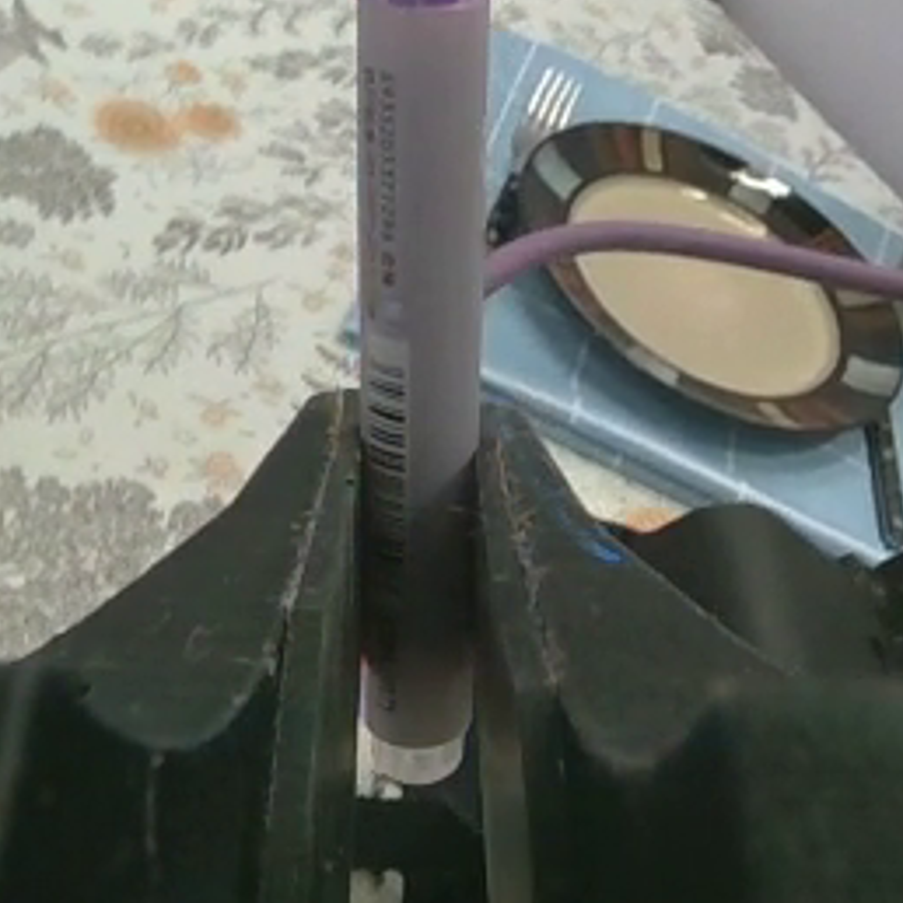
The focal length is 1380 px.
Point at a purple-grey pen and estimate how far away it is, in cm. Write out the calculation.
Position in the image: (425, 12)
Edge pixels: (362, 218), (481, 218)
Size in the image = 481 − 362 = 119 px
Real size ≈ 1.0 cm
Depth = focal length × real size / size in the image = 1380 × 1.0 / 119 = 11.6 cm
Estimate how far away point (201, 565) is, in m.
0.097
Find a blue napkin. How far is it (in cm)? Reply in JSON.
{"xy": [547, 362], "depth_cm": 64.4}
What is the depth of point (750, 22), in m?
1.054
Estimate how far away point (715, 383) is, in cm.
66.6
